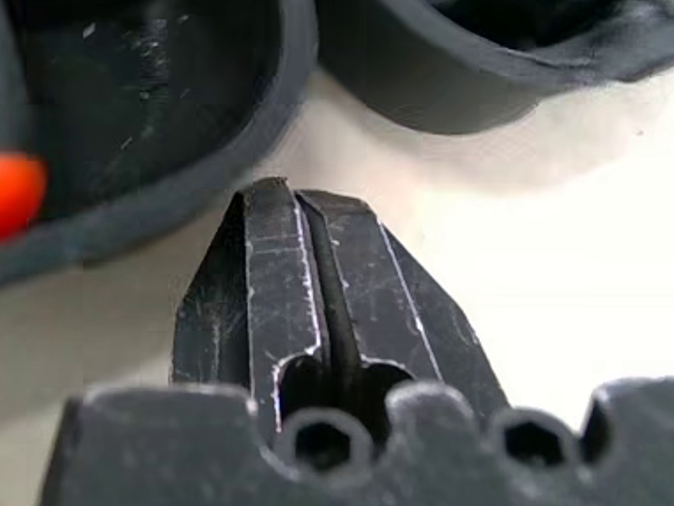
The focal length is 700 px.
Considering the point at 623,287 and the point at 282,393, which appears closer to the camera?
the point at 282,393

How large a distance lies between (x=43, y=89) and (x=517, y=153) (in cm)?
7.9

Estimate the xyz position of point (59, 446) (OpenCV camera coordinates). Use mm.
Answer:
(-19, 13, 46)

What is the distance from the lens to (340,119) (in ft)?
0.38

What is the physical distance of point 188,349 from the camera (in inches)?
2.76

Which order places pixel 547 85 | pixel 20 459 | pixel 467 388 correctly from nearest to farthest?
pixel 467 388, pixel 20 459, pixel 547 85

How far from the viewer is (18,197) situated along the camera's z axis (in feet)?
0.26

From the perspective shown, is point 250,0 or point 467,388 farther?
point 250,0

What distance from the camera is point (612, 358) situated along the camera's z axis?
12.0 centimetres

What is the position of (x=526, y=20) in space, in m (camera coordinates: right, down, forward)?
(0.033, -0.041, 0.125)

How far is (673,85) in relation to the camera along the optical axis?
0.14 m

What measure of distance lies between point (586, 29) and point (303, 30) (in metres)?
0.06

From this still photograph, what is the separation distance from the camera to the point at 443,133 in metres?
0.12

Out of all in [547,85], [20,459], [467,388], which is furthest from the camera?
[547,85]

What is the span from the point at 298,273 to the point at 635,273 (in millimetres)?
75

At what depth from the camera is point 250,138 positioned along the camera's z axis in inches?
3.28

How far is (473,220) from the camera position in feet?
0.39

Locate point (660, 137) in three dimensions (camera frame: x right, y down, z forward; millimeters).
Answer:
(60, -22, 137)

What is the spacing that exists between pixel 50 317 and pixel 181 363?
1.27 inches

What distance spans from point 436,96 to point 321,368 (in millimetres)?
63

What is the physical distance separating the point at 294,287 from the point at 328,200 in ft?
0.08

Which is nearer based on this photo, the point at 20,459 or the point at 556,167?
the point at 20,459

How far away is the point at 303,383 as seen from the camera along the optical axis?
6.6 centimetres
